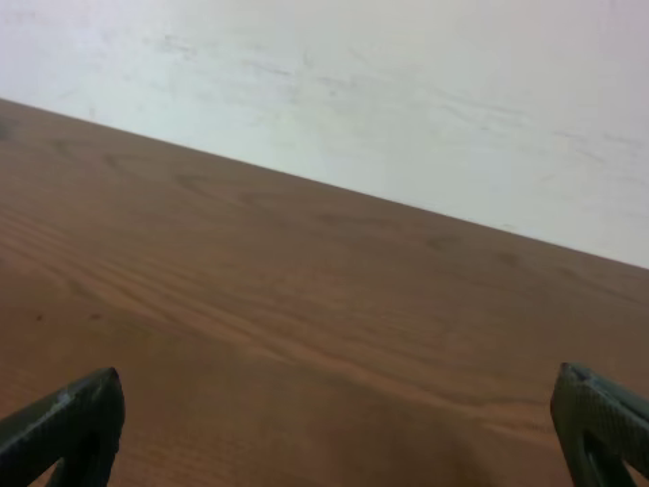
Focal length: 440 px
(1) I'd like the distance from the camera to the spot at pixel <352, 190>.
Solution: 61.8 cm
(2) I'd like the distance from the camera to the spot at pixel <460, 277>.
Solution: 46.9 cm
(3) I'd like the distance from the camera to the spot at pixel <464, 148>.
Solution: 54.9 cm
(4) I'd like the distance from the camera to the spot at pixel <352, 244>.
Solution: 49.5 cm
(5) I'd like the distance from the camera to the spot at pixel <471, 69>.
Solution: 50.8 cm
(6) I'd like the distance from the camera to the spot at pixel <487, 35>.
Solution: 48.8 cm
